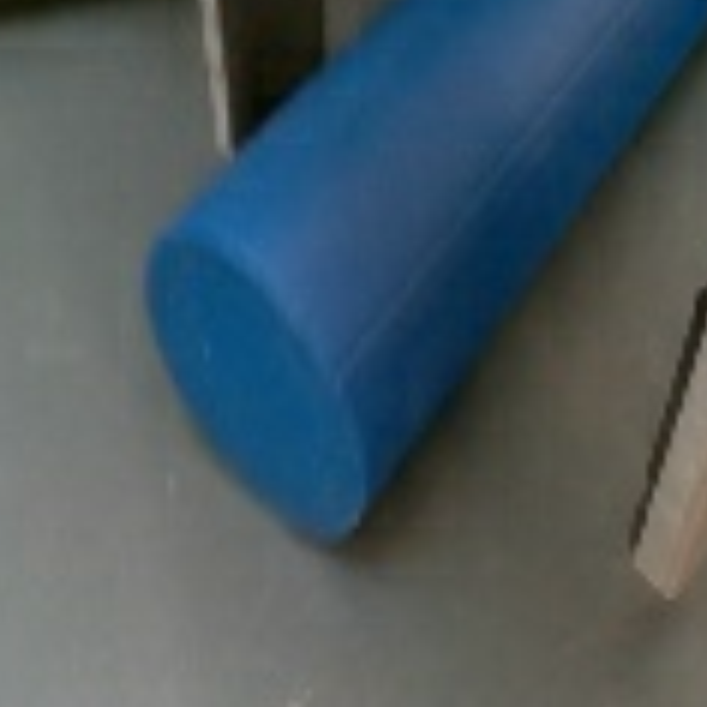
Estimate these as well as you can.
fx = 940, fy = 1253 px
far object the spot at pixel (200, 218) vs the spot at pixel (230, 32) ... spot at pixel (230, 32)
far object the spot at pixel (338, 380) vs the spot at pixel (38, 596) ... spot at pixel (38, 596)
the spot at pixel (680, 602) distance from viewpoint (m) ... 0.138
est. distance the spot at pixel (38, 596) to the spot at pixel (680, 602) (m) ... 0.096
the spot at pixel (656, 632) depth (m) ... 0.136
